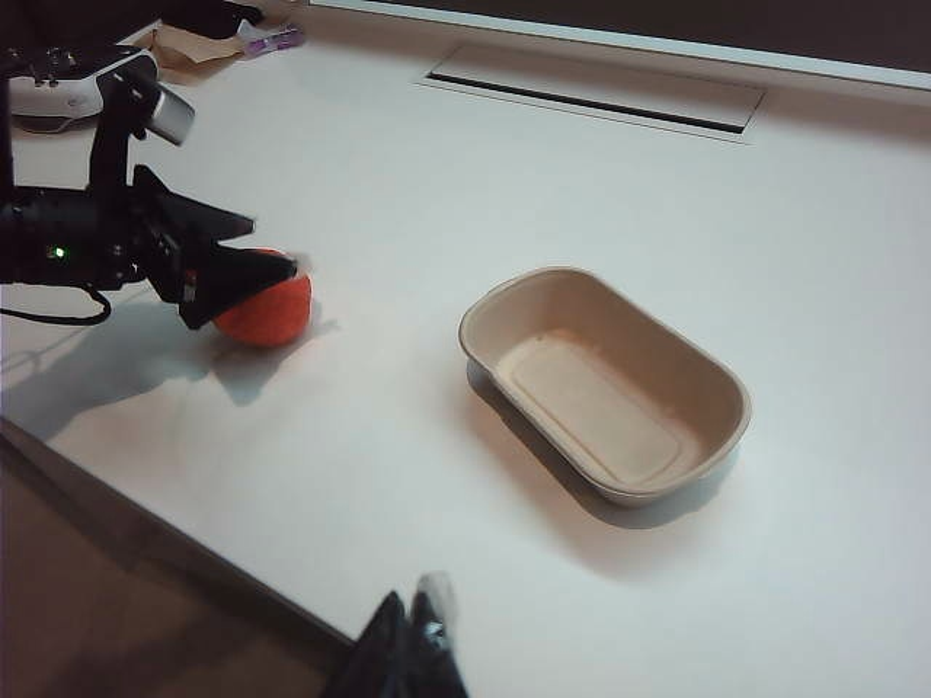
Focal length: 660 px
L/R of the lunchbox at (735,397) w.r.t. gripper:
right
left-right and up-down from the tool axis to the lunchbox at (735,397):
right by 6.1 inches, down by 5.7 inches
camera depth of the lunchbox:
15.2 inches
